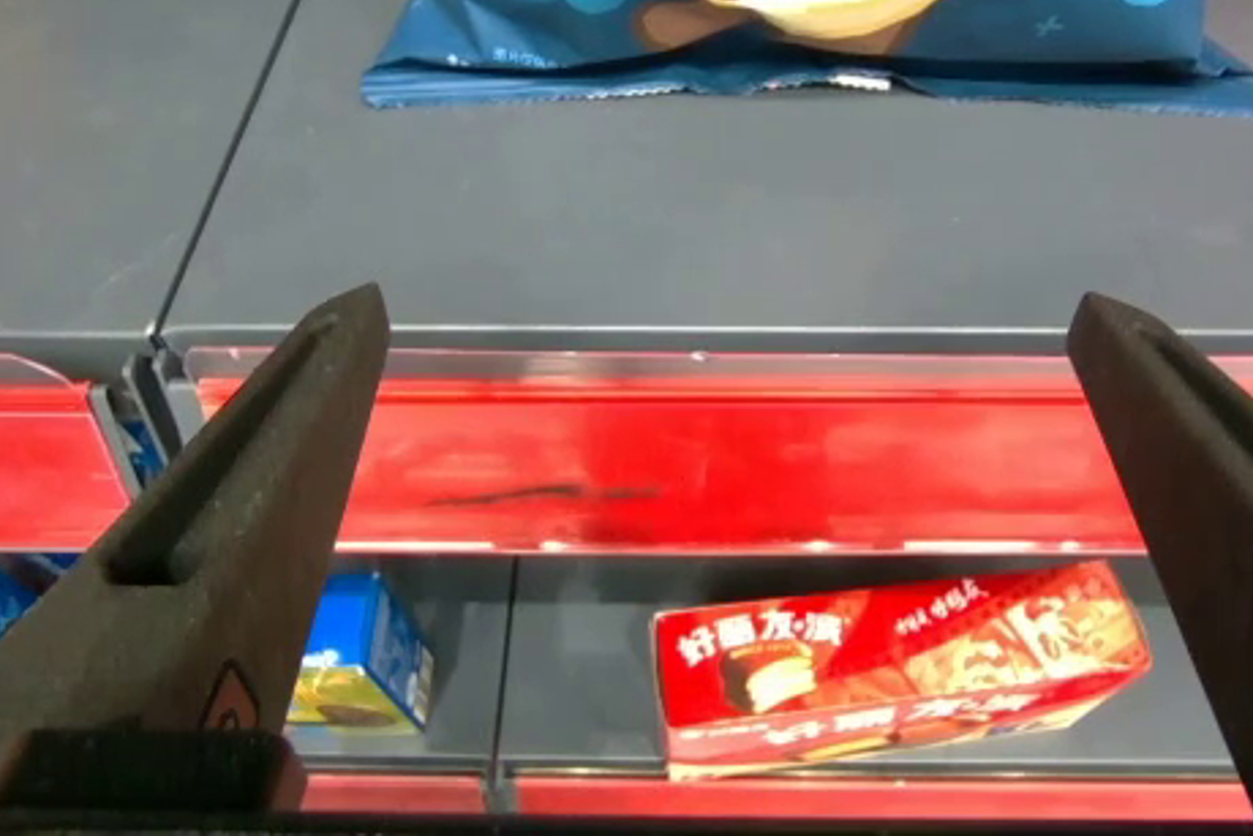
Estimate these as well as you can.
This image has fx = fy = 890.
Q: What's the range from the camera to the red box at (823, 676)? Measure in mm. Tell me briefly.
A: The red box at (823, 676) lies at roughly 429mm from the camera.
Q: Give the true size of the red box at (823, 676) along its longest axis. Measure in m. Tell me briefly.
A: The object referred to as the red box at (823, 676) is roughly 0.241m long.
